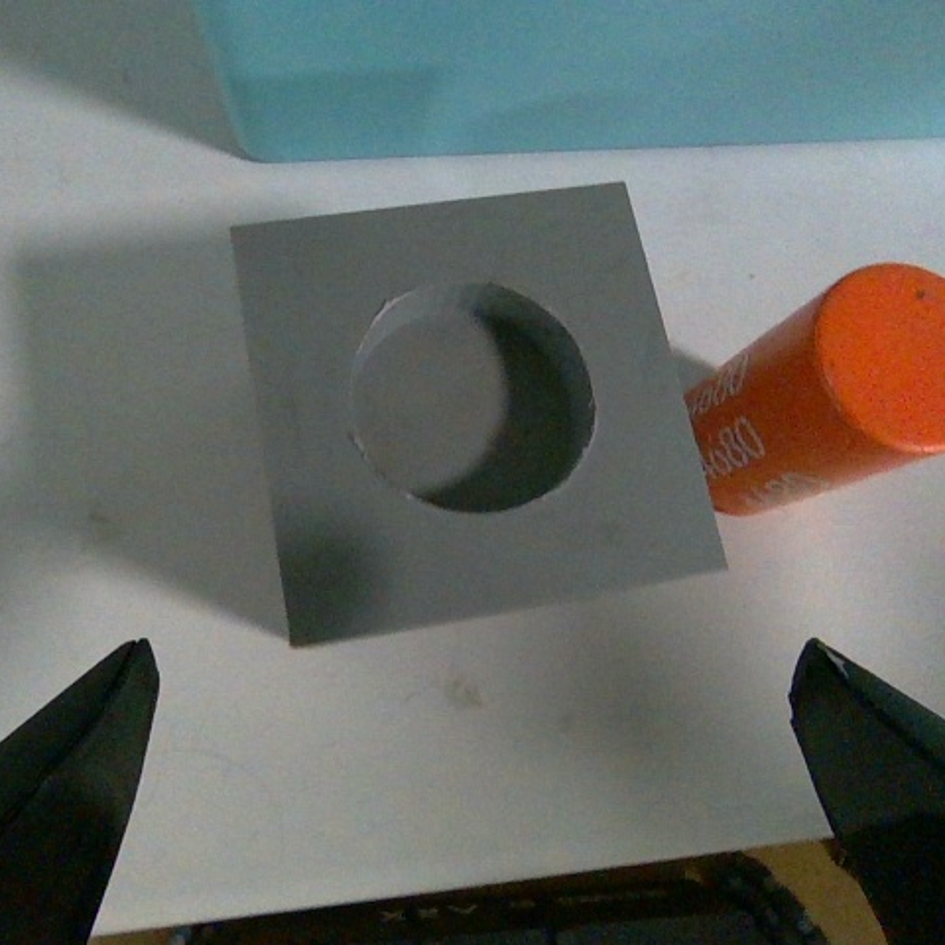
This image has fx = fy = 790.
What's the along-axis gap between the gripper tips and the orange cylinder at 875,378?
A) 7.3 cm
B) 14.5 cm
A)
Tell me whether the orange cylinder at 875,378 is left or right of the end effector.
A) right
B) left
A)
